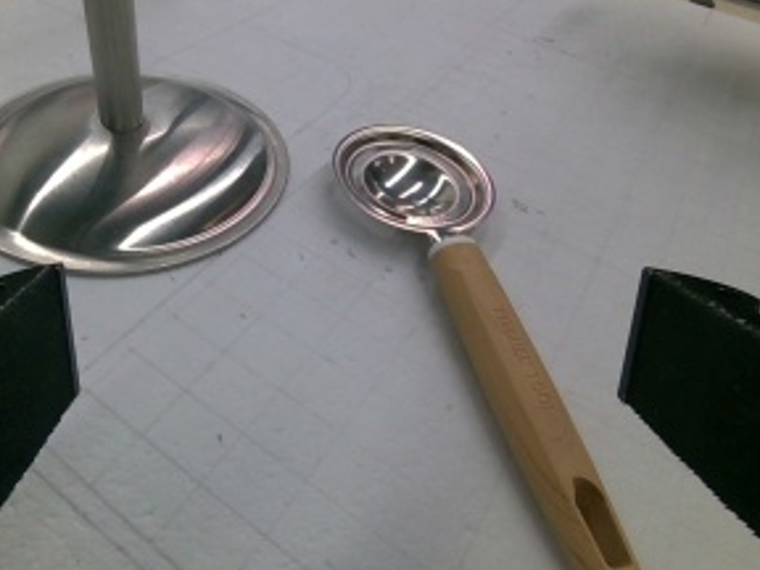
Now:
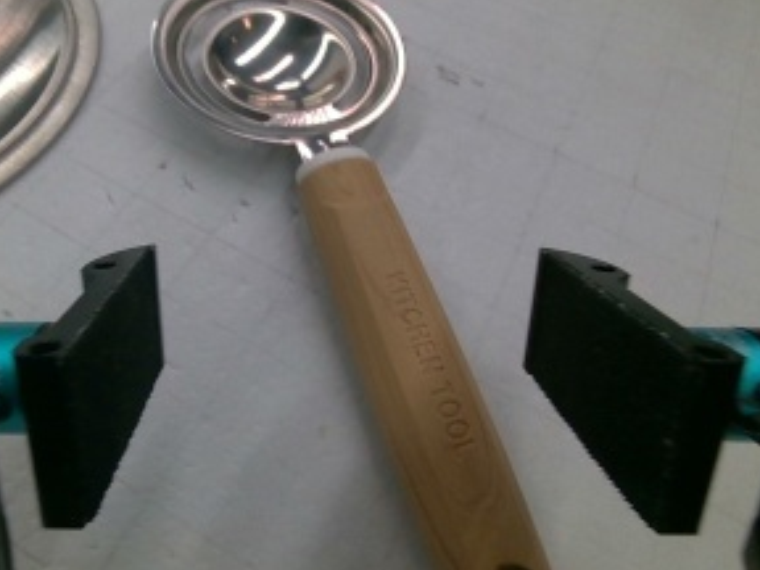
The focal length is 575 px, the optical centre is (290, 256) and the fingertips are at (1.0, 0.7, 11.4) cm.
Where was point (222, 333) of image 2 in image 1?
[380, 344]
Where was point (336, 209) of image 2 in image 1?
[459, 270]
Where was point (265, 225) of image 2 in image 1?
[403, 284]
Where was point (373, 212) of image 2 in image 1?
[483, 274]
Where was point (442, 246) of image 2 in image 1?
[522, 308]
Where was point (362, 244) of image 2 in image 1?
[477, 291]
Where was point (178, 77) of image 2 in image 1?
[347, 186]
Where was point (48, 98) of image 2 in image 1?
[258, 193]
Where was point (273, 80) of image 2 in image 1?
[408, 196]
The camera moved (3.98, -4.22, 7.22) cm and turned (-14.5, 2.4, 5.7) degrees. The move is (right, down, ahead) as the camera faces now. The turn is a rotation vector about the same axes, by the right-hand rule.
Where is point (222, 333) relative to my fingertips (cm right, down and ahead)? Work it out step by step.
In image 1: (380, 344)
Lens distortion: small
Without the rotation = (380, 344) rotated by (14.5, -2.4, -5.7) degrees = (356, 190)
Disparity in y = 190 - 333 = -143 px
Pixels from centre = 190 - 256 = -66 px
Depth = (focal length × move down - pixels from centre × move ahead) / disparity = (575 × (-4.22) - (-66) × 7.22) / (-143) = (-2426.5 - (-476.52)) / (-143) = -1949.98 / (-143) = 13.6 cm
Right of the camera = (x - centre x) × depth / focal length = (222 - 290) × 13.6 / 575 = -1.6 cm
Down from the camera = (y - centre y) × depth / focal length = (333 - 256) × 13.6 / 575 = 1.8 cm
Offset = (right, down, depth) - fingertips = (-1.6, 1.8, 13.6) - (1.0, 0.7, 11.4) = (-2.6, 1.1, 2.2) cm
Between the fingers? no
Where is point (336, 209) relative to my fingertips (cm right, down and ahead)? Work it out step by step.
In image 1: (459, 270)
Lens distortion: small
Without the rotation = (459, 270) rotated by (14.5, -2.4, -5.7) degrees = (431, 107)
Disparity in y = 107 - 209 = -102 px
Pixels from centre = 107 - 256 = -149 px
Depth = (focal length × move down - pixels from centre × move ahead) / disparity = (575 × (-4.22) - (-149) × 7.22) / (-102) = (-2426.5 - (-1075.78)) / (-102) = -1350.72 / (-102) = 13.2 cm
Right of the camera = (x - centre x) × depth / focal length = (336 - 290) × 13.2 / 575 = 1.1 cm
Down from the camera = (y - centre y) × depth / focal length = (209 - 256) × 13.2 / 575 = -1.1 cm
Offset = (right, down, depth) - fingertips = (1.1, -1.1, 13.2) - (1.0, 0.7, 11.4) = (0.1, -1.8, 1.8) cm
Between the fingers? no
